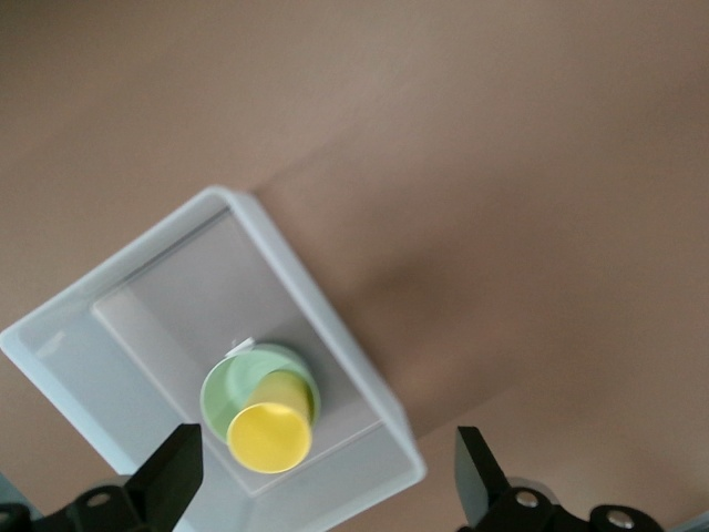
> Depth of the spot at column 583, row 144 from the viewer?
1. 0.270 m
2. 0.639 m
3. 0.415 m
3
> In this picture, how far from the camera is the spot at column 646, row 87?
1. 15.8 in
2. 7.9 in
1
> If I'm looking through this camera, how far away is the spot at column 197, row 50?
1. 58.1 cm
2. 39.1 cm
2
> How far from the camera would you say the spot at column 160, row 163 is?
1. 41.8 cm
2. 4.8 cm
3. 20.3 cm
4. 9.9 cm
1
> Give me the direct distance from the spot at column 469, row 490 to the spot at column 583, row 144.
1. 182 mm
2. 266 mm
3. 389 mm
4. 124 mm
3
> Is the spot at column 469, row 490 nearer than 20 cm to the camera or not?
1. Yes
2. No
1
